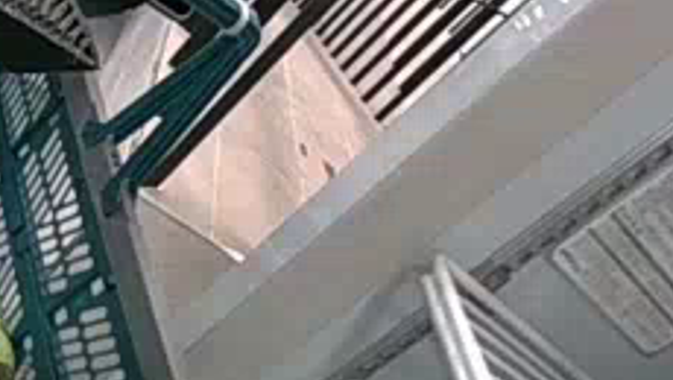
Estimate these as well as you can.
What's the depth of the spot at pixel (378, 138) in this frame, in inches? 13
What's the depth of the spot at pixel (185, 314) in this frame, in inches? 15
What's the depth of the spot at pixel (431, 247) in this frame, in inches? 13
